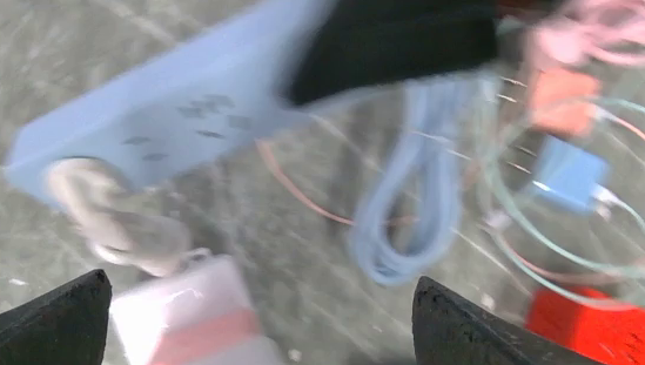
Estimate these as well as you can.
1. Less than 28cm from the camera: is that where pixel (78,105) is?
Yes
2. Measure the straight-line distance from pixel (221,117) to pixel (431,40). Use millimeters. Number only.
84
